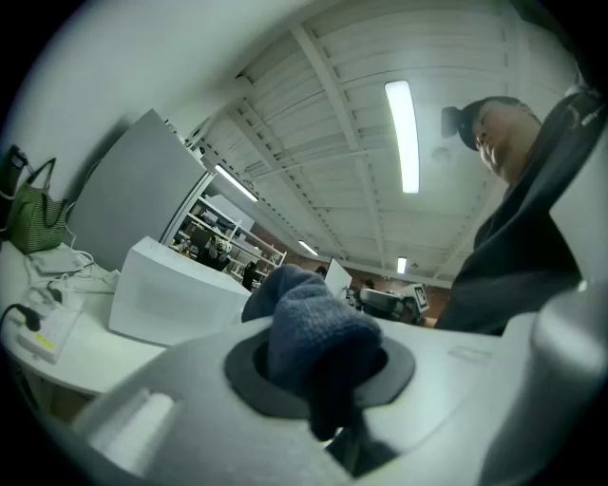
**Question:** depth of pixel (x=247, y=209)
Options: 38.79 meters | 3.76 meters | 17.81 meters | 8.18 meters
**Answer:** 3.76 meters

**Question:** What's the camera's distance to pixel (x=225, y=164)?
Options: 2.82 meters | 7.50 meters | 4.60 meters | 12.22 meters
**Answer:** 2.82 meters

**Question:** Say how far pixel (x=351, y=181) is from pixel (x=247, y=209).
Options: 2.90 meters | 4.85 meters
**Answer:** 2.90 meters

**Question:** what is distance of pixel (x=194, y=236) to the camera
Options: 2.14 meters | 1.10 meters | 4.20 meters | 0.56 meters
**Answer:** 2.14 meters

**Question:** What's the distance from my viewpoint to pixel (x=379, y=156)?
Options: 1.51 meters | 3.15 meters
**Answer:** 1.51 meters

